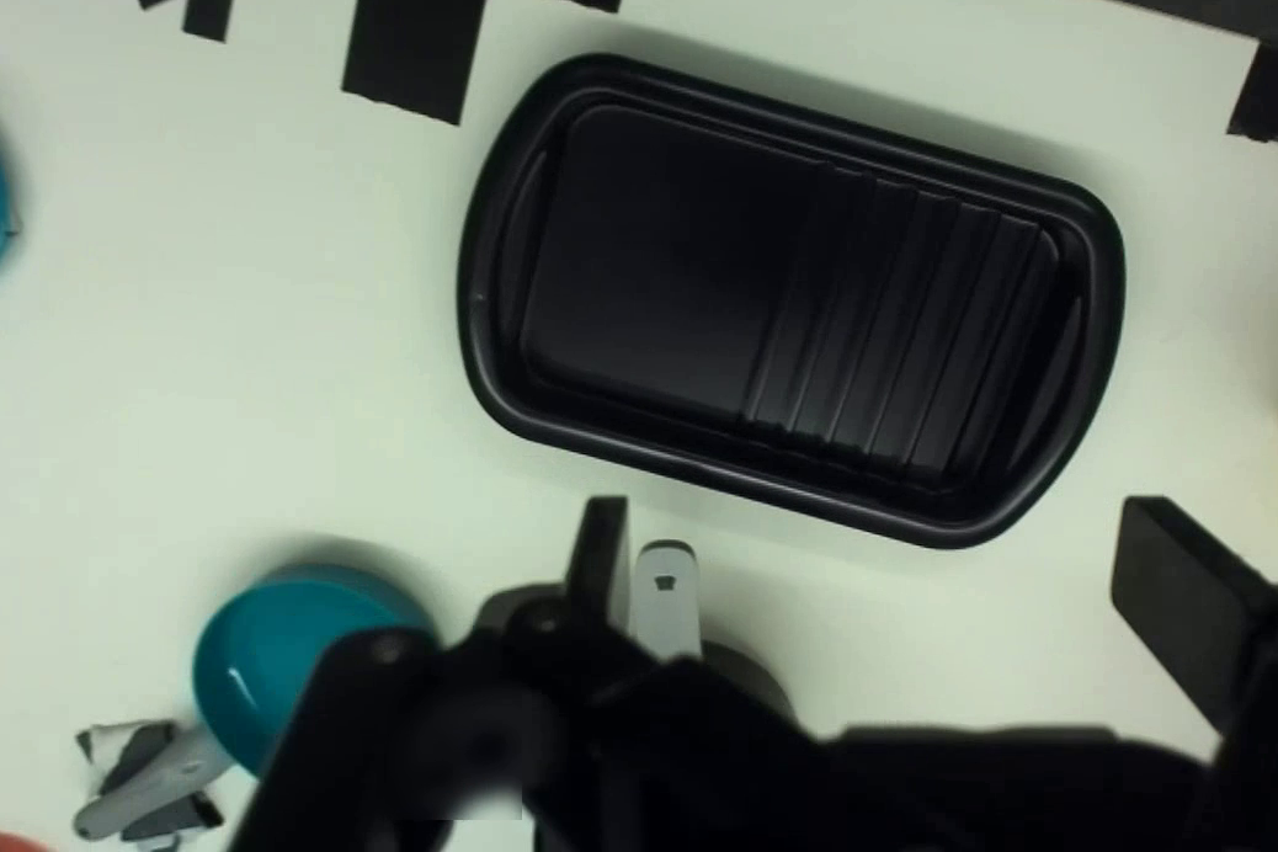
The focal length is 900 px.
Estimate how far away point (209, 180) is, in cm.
37.8
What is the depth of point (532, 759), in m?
0.116
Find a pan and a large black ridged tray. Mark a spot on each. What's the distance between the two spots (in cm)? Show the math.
Pan: pixel (282, 660), depth ≈ 43.7 cm
Large black ridged tray: pixel (788, 297), depth ≈ 37.3 cm
Gap in the image plane ≈ 29.1 cm
Depth gap = 43.7 - 37.3 = 6.4 cm
Total distance = sqrt(gap in the image plane^2 + depth gap^2) = sqrt(29.1^2 + 6.4^2) = 29.8 cm
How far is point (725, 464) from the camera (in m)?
0.369
